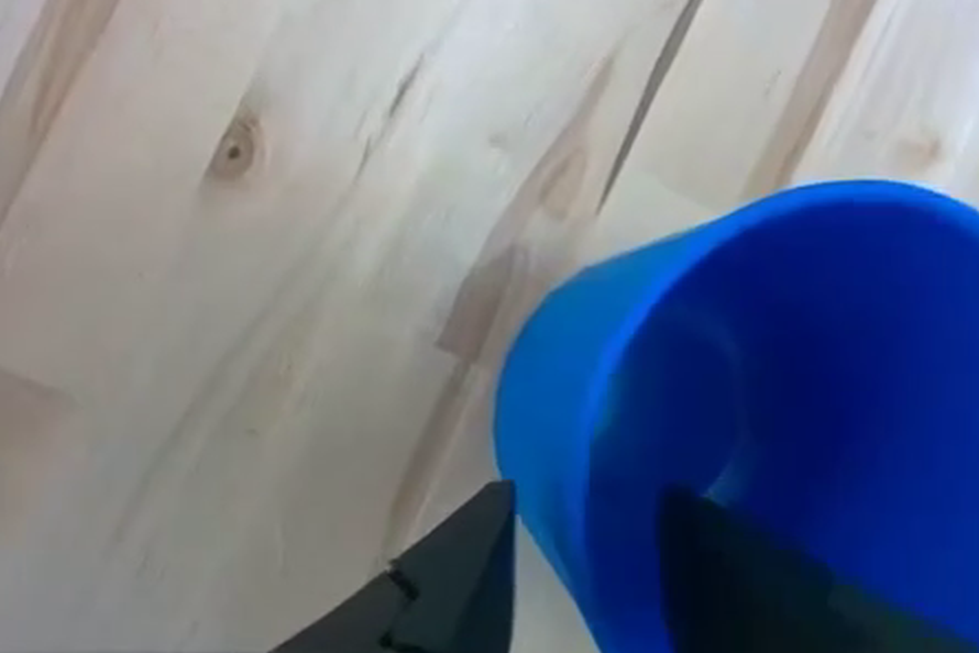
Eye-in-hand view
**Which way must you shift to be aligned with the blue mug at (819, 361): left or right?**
right

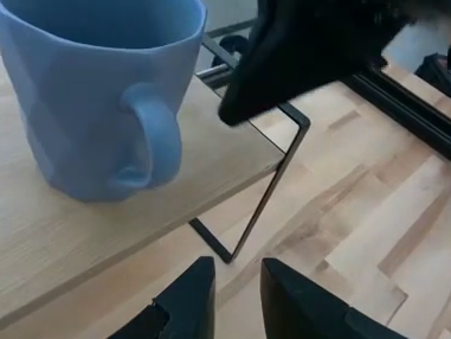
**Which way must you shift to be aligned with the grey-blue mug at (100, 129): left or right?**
left

